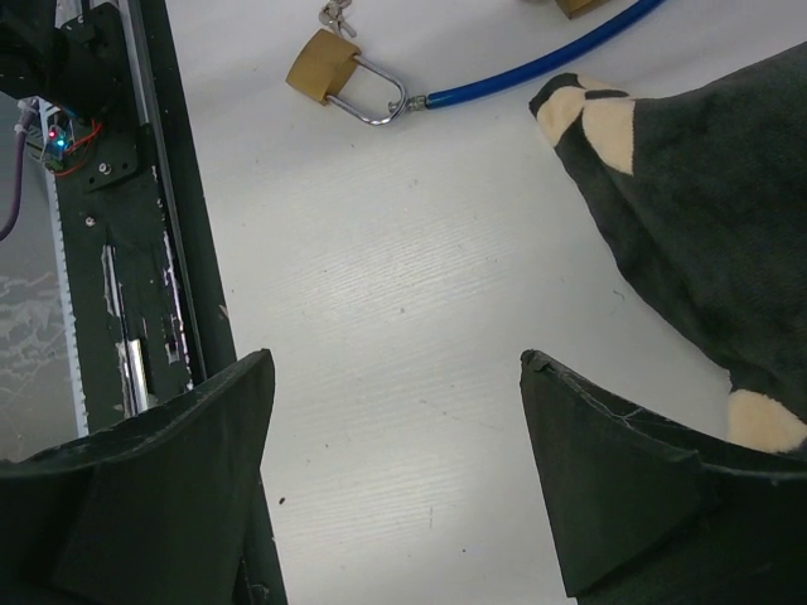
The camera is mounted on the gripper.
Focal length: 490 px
* **the brass padlock seen at column 329, row 59 left or right of hand:** left
* **gripper advance to level with the brass padlock seen at column 329, row 59 (centimetres):** 34.4
